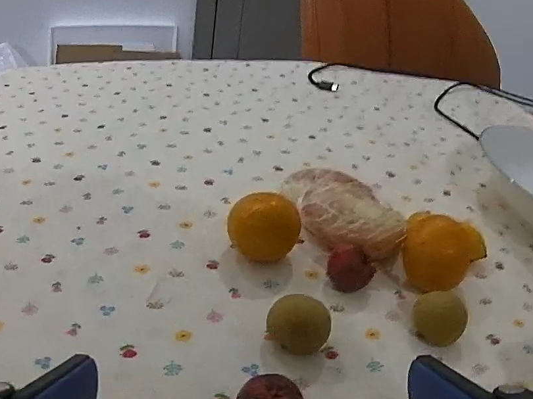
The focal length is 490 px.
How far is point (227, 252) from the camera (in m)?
0.27
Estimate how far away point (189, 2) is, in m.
1.57
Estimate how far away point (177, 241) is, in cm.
27.3
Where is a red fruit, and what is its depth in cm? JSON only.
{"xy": [349, 271], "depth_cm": 24.5}
